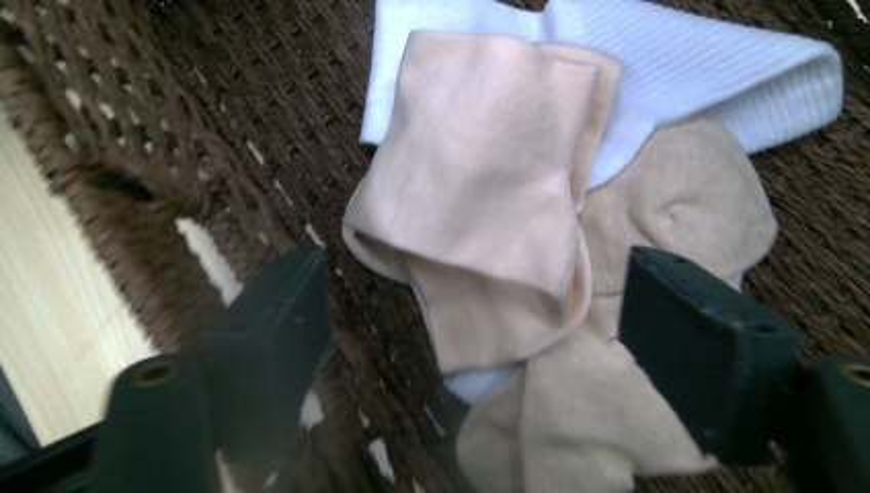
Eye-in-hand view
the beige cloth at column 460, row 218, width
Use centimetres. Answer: I'd say 8.4 cm.
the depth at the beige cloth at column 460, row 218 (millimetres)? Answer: I'd estimate 160 mm.
